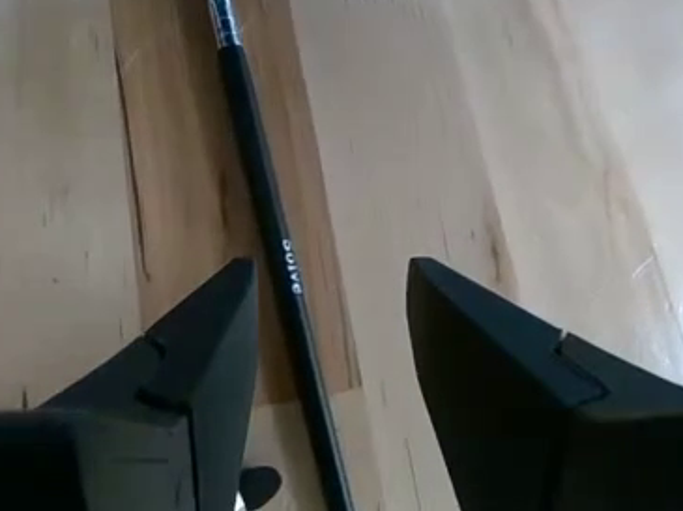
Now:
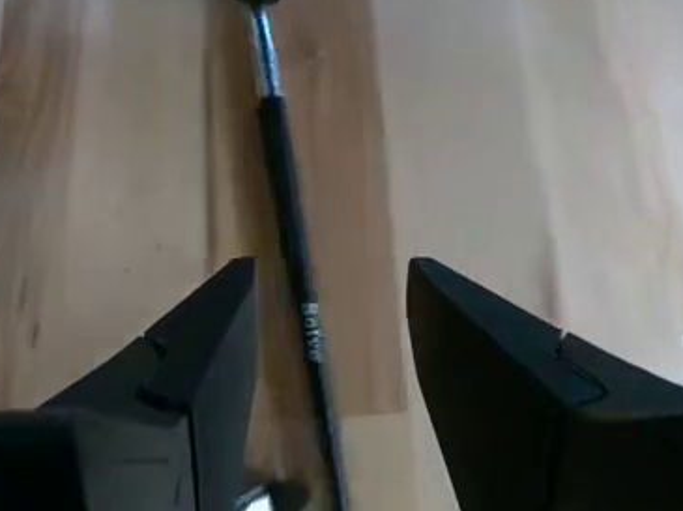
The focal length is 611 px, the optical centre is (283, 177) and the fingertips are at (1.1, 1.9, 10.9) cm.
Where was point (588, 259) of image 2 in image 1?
[530, 208]
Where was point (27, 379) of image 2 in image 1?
out of view
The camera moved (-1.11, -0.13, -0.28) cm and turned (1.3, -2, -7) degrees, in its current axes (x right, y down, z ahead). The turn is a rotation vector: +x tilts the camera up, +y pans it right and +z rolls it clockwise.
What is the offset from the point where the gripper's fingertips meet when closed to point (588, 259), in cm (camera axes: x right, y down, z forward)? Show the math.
Same point in image 1: (530, 208)
Lens distortion: small
Corrected for the turn = (530, 208) rotated by (-1.3, 2, 7) degrees = (549, 254)
Shift in x = 549 - 588 = -39 px
Pixels from centre = 549 - 283 = 266 px
Depth = (focal length * move right - pixels from centre * move ahead) / shift = (611 * (-1.11) - 266 * (-0.28)) / (-39) = (-678.21 - (-74.48)) / (-39) = -603.73 / (-39) = 15.5 cm
Right of the camera = (x - centre x) * depth / focal length = (588 - 283) * 15.5 / 611 = 7.7 cm
Down from the camera = (y - centre y) * depth / focal length = (259 - 177) * 15.5 / 611 = 2.1 cm
From the fingertips = (right, down, depth) - fingertips = (7.7, 2.1, 15.5) - (1.1, 1.9, 10.9) = (6.6, 0.2, 4.6) cm
If I closed now, would that point be between the fingertips? no
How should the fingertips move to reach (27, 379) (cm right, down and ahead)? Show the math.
Same point in image 1: out of view, so can't triangulate
Estimated depth ~ 11.2 cm
Right of the camera = (x - centre x) * depth / focal length = (27 - 283) * 11.2 / 611 = -4.7 cm
Down from the camera = (y - centre y) * depth / focal length = (379 - 177) * 11.2 / 611 = 3.7 cm
From the fingertips = (right, down, depth) - fingertips = (-4.7, 3.7, 11.2) - (1.1, 1.9, 10.9) = (-5.8, 1.8, 0.3) cm
If I closed now, would that point be between the fingertips? no
